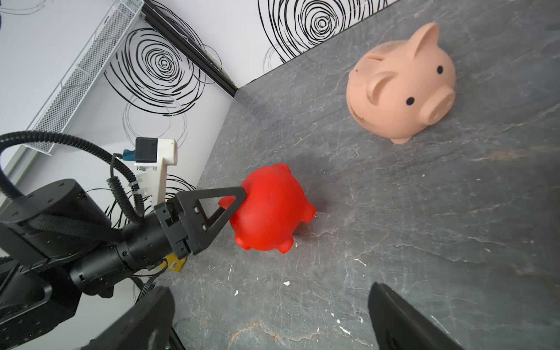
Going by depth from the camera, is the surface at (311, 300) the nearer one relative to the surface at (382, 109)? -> no
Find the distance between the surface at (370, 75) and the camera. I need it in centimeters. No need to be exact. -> 24 cm
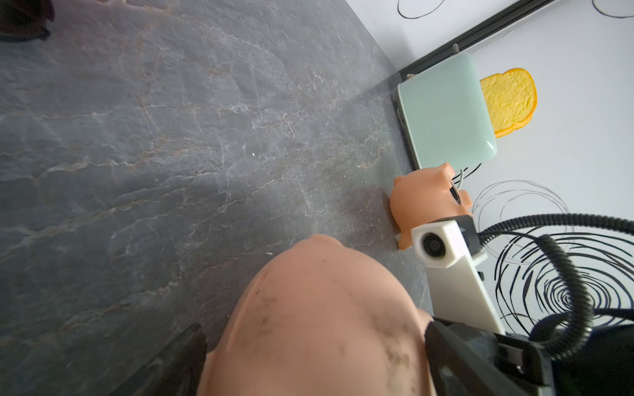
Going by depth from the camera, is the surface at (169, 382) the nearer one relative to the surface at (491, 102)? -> yes
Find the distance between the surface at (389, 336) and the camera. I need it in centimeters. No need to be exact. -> 8 cm
